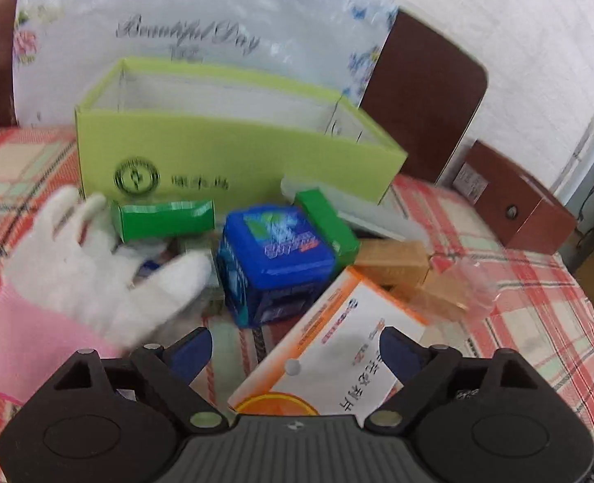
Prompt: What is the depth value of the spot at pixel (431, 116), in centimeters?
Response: 41.8cm

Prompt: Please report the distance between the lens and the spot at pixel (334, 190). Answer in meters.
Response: 0.250m

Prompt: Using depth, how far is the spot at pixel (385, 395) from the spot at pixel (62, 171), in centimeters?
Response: 32.6cm

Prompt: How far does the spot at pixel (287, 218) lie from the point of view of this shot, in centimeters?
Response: 19.0cm

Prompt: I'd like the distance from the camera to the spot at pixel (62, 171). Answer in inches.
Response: 8.9in

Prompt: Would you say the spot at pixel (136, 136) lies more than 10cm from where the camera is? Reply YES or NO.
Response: YES

